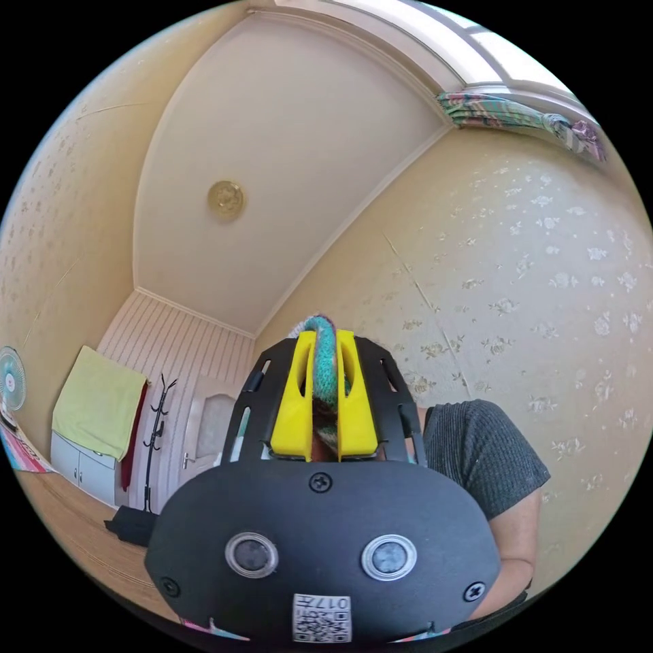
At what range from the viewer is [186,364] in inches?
78.25

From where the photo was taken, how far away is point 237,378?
2.350m

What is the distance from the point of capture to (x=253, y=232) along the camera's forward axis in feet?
5.713

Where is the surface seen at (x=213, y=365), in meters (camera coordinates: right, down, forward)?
(-1.508, 0.418, 2.226)

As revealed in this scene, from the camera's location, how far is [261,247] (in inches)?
73.97

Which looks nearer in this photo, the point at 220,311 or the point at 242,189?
the point at 242,189

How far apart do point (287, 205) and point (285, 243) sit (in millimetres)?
413

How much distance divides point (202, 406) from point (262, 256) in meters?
1.851

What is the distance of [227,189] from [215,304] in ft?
5.027

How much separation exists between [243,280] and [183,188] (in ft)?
4.216

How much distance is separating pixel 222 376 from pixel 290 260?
65.94 inches

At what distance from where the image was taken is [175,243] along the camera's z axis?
1627mm

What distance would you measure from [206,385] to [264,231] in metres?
1.900

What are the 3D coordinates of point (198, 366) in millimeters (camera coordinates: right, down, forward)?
(-1646, 424, 2091)

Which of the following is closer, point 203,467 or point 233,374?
point 203,467

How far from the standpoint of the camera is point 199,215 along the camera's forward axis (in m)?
1.483

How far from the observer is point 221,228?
1649 millimetres

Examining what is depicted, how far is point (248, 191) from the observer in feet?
4.663

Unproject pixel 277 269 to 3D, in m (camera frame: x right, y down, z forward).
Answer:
(-0.594, -0.743, 2.096)

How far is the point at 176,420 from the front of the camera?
1569 mm

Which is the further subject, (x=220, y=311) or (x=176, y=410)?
(x=220, y=311)
